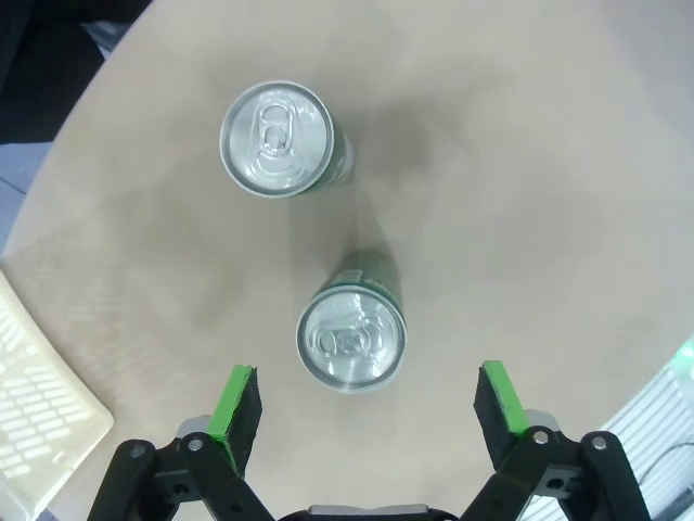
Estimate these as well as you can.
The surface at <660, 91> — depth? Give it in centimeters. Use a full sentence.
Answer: From where the picture was taken, the surface at <660, 91> is about 24.6 centimeters away.
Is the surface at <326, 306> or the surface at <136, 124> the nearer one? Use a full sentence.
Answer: Looking at the surface at <326, 306> and the surface at <136, 124>, the camera sits closer to the surface at <326, 306>.
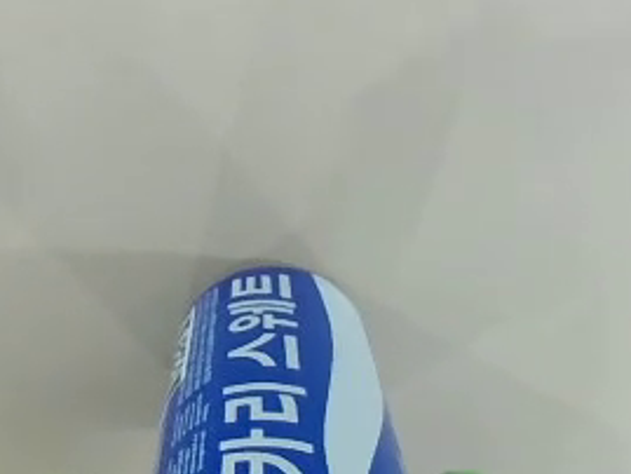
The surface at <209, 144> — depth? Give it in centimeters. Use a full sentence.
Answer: From where the picture was taken, the surface at <209, 144> is about 20.8 centimeters away.
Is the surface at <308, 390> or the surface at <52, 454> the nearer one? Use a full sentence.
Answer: Looking at the surface at <308, 390> and the surface at <52, 454>, the camera sits closer to the surface at <308, 390>.
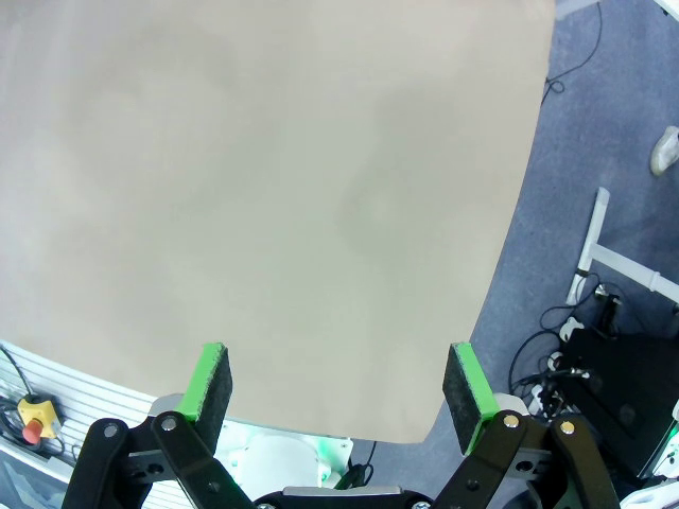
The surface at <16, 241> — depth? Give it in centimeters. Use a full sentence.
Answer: From where the picture was taken, the surface at <16, 241> is about 37.8 centimeters away.
